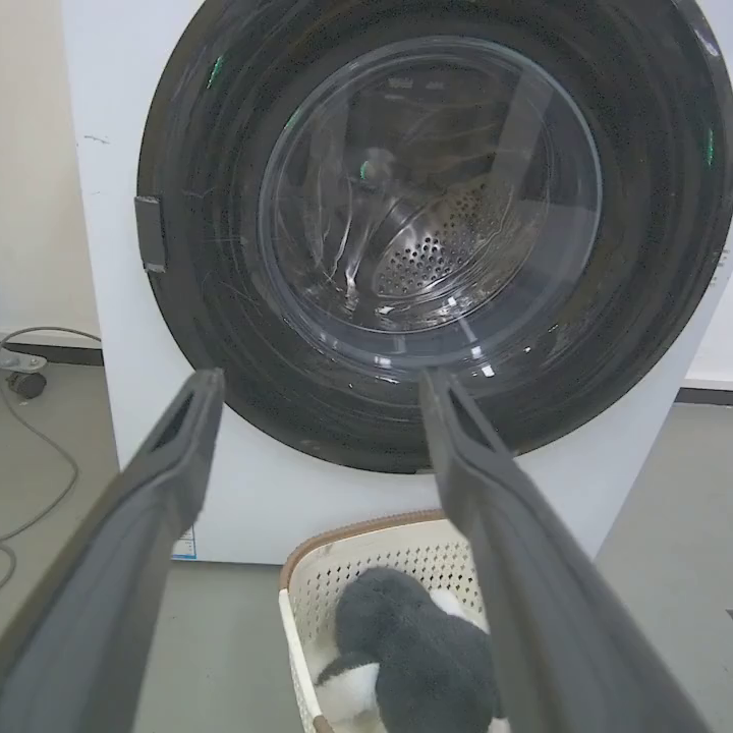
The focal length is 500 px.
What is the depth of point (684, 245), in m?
0.413
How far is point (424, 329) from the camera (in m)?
0.538
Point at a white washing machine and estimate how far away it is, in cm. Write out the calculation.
Position in the image: (414, 184)
Edge pixels: (95, 281), (725, 281)
Size in the image = 725 - 95 = 630 px
Actual size ~ 60.2 cm
Distance = focal length * actual size / size in the image = 500 * 60.2 / 630 = 47.8 cm
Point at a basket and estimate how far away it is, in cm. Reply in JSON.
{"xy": [410, 543], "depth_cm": 59.9}
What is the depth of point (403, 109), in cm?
42.5
